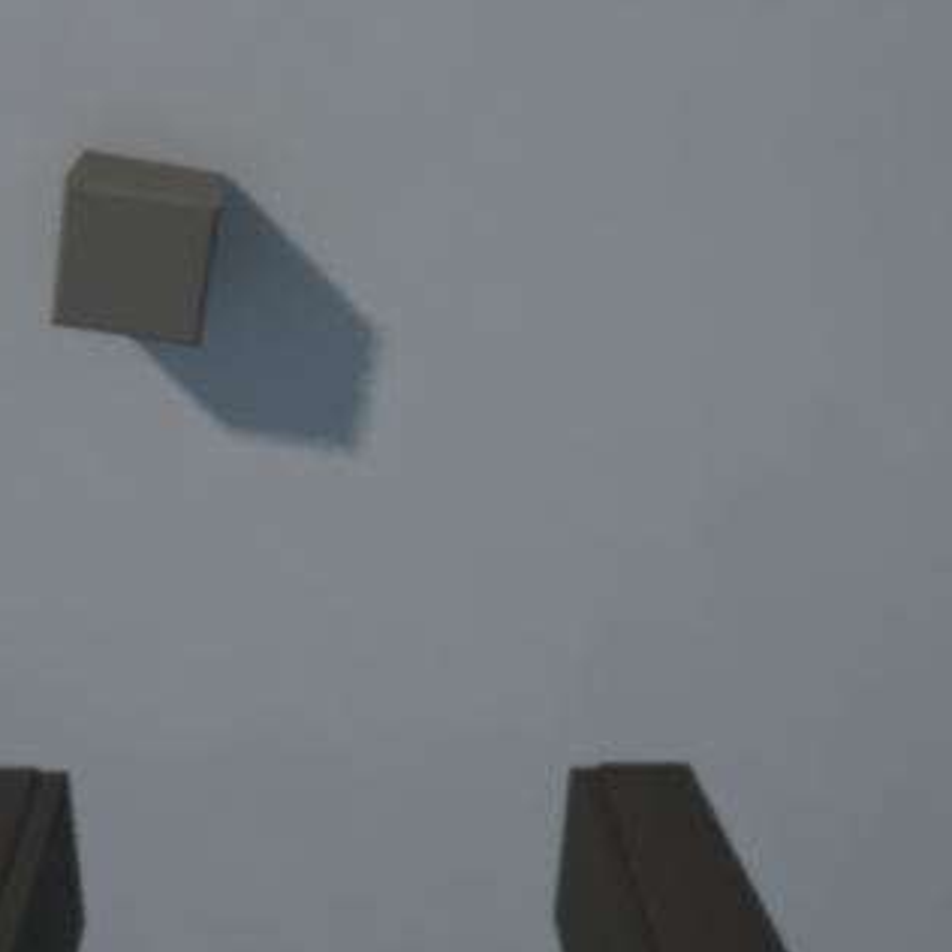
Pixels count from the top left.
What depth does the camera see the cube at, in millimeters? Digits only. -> 182
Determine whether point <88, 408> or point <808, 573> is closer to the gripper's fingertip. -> point <88, 408>
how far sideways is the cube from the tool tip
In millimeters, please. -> left 28
